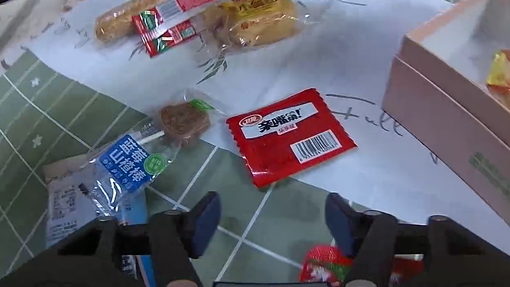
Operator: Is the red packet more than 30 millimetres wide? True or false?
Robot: true
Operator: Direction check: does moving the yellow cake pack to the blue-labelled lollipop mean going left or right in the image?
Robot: left
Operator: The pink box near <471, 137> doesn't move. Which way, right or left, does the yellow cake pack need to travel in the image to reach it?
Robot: right
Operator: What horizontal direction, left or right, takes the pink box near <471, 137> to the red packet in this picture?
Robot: left
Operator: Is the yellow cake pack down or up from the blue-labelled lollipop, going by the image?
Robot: up
